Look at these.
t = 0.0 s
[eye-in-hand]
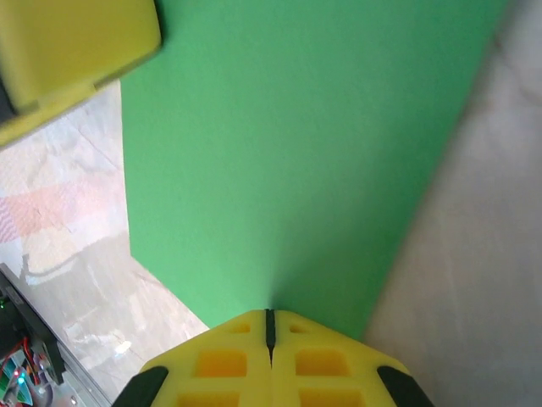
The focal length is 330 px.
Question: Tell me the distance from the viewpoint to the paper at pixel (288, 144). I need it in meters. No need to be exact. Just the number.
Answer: 0.07

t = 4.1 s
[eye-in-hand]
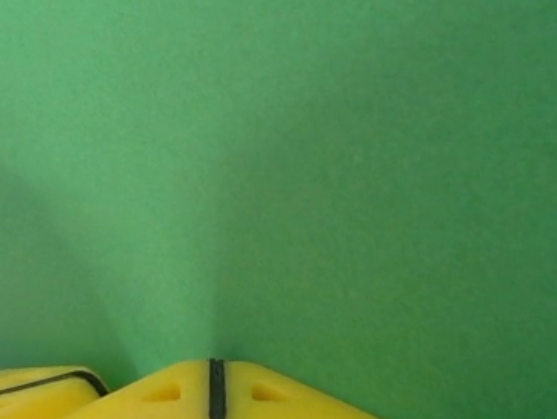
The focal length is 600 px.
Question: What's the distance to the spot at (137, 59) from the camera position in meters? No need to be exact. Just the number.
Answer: 0.09

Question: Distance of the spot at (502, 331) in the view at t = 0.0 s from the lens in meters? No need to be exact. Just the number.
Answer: 0.06

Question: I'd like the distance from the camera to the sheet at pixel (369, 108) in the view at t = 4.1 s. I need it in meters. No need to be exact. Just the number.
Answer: 0.07

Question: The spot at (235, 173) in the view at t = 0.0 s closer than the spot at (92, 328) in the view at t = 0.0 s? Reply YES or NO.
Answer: YES

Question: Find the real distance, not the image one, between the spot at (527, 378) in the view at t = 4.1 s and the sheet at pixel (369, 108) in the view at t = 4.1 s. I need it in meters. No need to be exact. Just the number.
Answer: 0.03

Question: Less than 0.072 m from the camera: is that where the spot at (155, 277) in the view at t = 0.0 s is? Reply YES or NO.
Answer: NO

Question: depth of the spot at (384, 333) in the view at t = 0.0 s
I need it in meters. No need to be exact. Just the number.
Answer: 0.07

